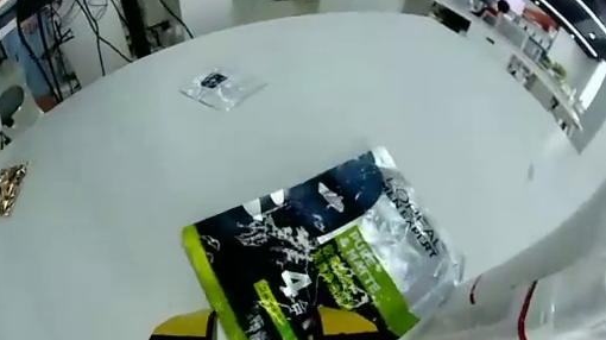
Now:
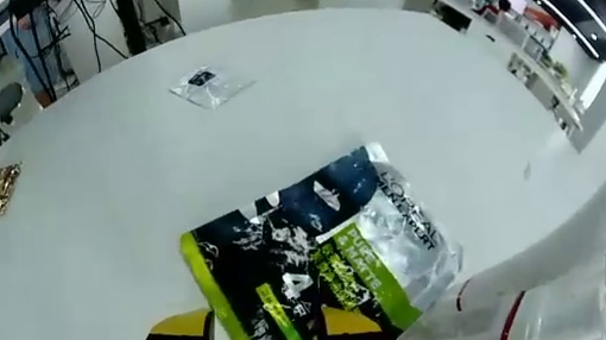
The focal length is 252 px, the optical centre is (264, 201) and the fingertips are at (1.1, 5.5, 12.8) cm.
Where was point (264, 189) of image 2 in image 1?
[269, 188]
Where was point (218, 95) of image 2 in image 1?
[230, 97]
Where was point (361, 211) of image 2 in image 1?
[365, 214]
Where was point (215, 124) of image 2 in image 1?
[224, 125]
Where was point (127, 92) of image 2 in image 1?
[133, 94]
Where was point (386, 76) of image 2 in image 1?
[390, 81]
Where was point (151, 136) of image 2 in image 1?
[161, 137]
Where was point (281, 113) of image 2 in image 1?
[290, 115]
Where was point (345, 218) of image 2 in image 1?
[348, 220]
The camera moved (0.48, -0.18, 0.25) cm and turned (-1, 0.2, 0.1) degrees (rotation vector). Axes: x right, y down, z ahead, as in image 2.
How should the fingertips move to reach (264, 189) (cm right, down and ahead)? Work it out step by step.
In image 1: (269, 188)
Lens distortion: small
With the camera's turn undone = (269, 188) rotated by (1, -0.2, -0.1) degrees = (268, 184)
Shift in y = 184 - 189 = -5 px, too small to triangulate
Depth ~ 16.1 cm
Right of the camera = (x - centre x) * depth / focal length = (264 - 264) * 16.1 / 252 = 0.0 cm
Down from the camera = (y - centre y) * depth / focal length = (189 - 201) * 16.1 / 252 = -0.8 cm
Offset = (right, down, depth) - fingertips = (0.0, -0.8, 16.1) - (1.1, 5.5, 12.8) = (-1.1, -6.3, 3.3) cm
Would the fingertips close on that exact spot? no
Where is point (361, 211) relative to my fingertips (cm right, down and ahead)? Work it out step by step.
In image 1: (365, 214)
Lens distortion: small
With the camera's turn undone = (365, 214) rotated by (1, -0.2, -0.1) degrees = (364, 209)
Shift in x = 364 - 361 = 3 px, too small to triangulate
Depth ~ 15.4 cm
Right of the camera ~ 6.3 cm
Down from the camera ~ 0.6 cm
Offset = (right, down, depth) - fingertips = (6.3, 0.6, 15.4) - (1.1, 5.5, 12.8) = (5.2, -4.9, 2.6) cm
Would the fingertips close on that exact spot? no
